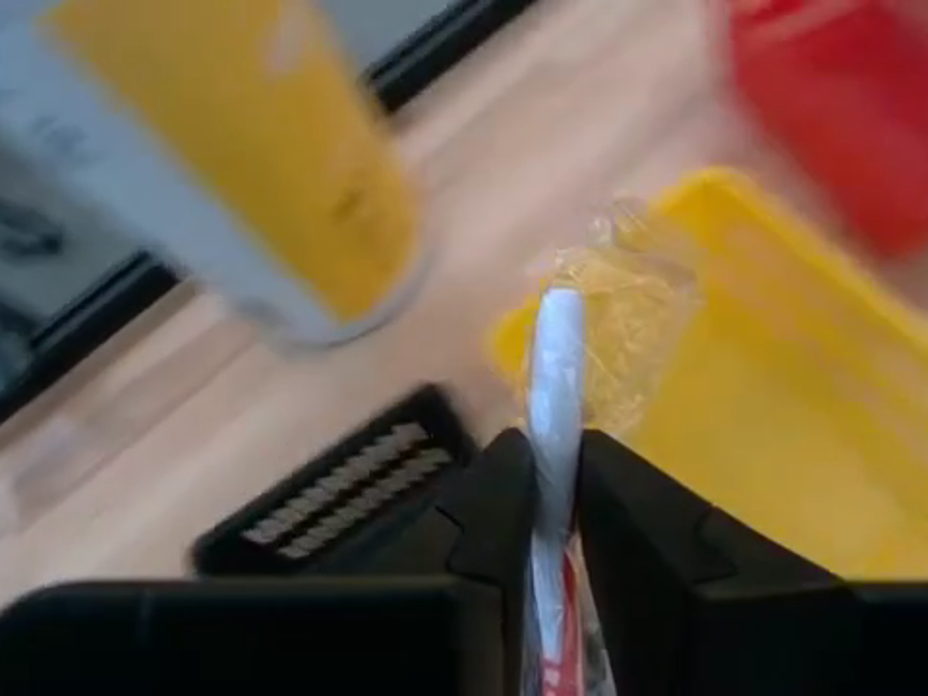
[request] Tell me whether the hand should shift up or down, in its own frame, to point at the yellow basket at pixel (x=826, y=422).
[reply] Go down.
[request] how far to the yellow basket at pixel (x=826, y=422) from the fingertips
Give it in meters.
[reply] Close to 0.182m.
